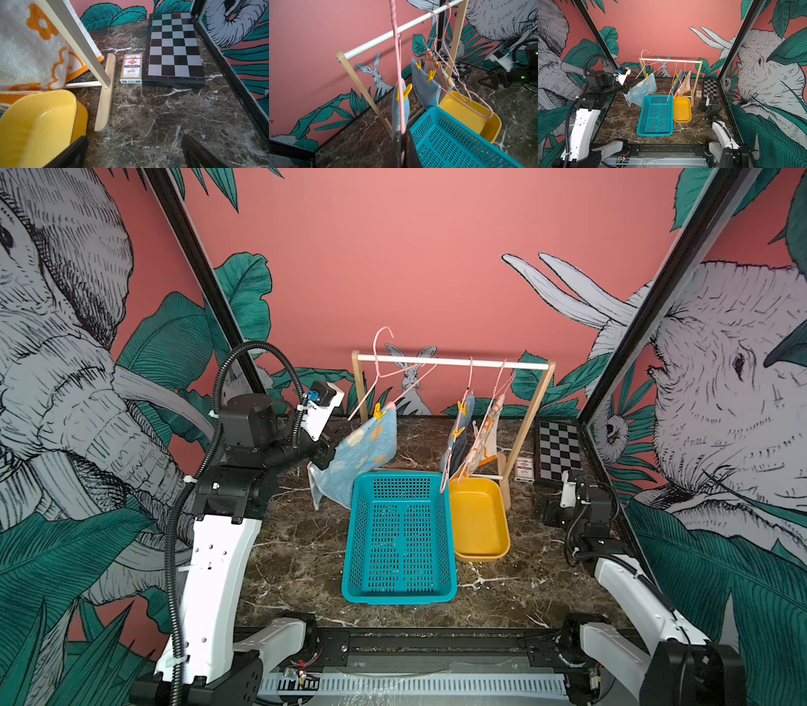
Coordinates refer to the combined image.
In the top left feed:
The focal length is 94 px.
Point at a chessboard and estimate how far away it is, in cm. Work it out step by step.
Pixel: (175, 43)
Endpoints: (145, 50), (198, 50)
Size in the image = 198 - 145 = 53 px
True size ≈ 13.9 cm
Depth = focal length · true size / size in the image = 94 · 13.9 / 53 = 24.7 cm
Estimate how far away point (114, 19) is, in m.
0.413
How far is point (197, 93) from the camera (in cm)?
23.0
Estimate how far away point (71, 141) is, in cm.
15.5
